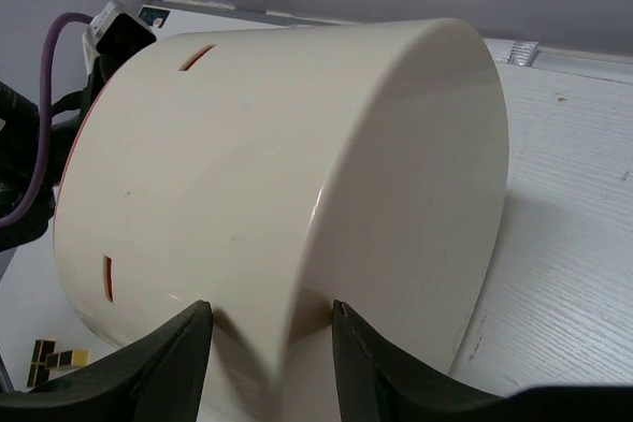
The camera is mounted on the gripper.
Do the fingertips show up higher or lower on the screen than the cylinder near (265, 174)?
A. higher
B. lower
B

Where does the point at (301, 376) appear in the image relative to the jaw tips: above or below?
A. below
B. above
A

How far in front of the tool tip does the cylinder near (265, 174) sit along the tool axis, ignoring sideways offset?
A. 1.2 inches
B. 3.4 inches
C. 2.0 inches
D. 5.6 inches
A

